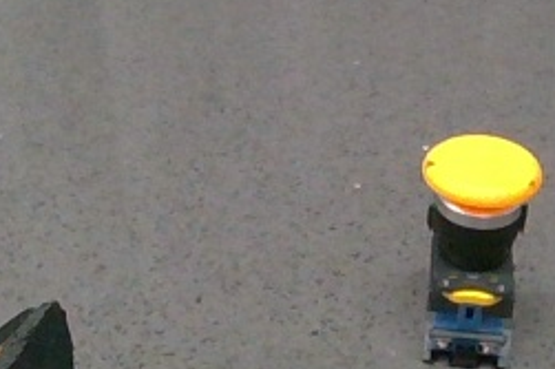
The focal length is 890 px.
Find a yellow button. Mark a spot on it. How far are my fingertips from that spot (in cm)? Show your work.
Where the fingertips would meet: pixel (403, 324), depth ≈ 10.2 cm
Yellow button: pixel (476, 171), depth ≈ 28.4 cm
Ahead = object depth − fingertip depth = 28.4 − 10.2 = 18.2 cm
Right of the fingertips ≈ 3.9 cm
Down from the fingertips ≈ -1.1 cm
Total distance = √(ahead² + right² + down²) = √(18.2² + 3.9² + (-1.1)²) = 18.6 cm
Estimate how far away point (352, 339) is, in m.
0.321
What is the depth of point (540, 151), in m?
0.441
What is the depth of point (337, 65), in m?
0.525
